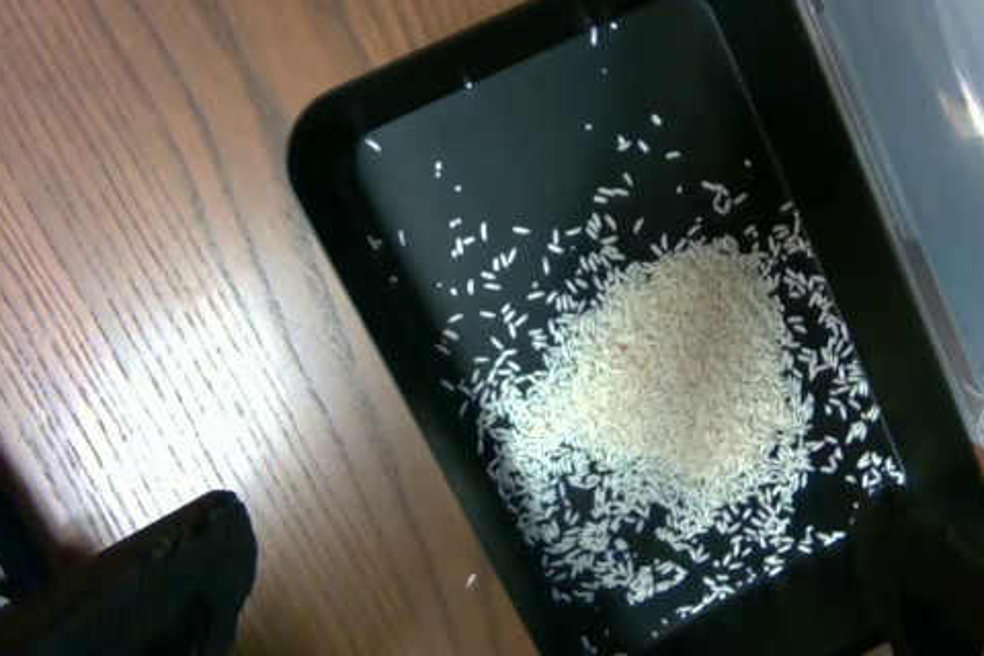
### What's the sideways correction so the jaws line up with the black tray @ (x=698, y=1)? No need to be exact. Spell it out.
right by two inches

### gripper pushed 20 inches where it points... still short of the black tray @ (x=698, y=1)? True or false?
false

